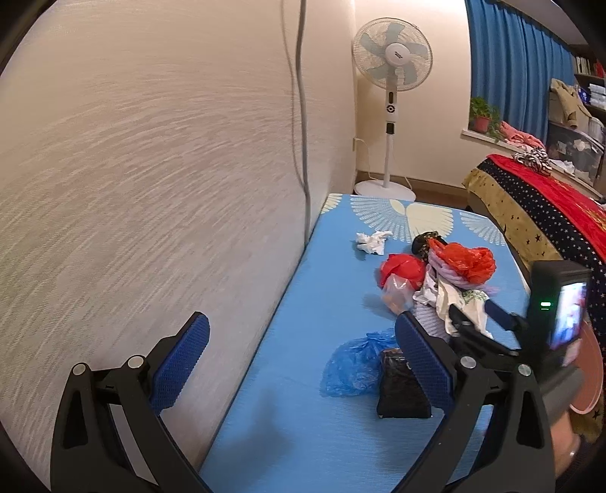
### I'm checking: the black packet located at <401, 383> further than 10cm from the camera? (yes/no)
yes

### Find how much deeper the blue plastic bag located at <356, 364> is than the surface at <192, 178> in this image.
roughly 10.3cm

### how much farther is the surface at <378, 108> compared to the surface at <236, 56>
roughly 112.6cm

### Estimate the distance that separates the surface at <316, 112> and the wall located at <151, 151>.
roughly 36.4cm

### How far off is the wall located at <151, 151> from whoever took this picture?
roughly 9.7cm

